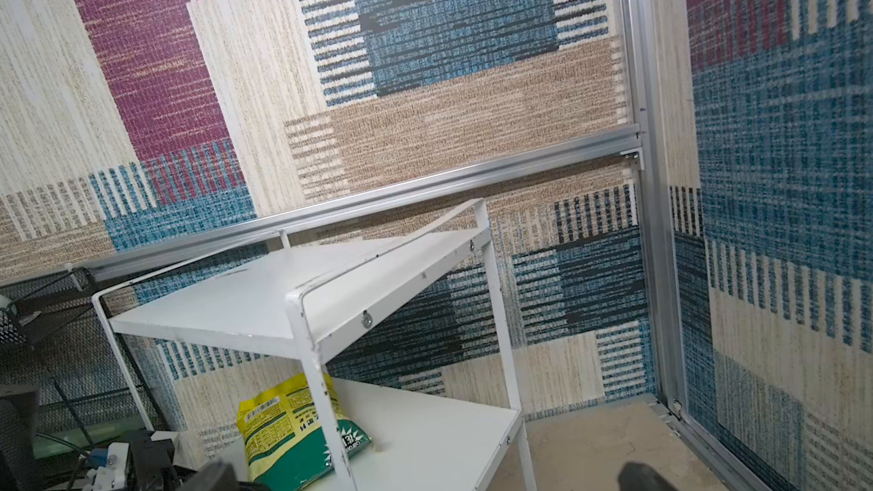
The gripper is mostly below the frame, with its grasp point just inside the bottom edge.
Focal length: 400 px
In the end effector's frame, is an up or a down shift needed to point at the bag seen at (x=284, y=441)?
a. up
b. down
b
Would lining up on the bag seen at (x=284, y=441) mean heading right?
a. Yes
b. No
b
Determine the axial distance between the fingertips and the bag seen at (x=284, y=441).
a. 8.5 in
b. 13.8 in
a
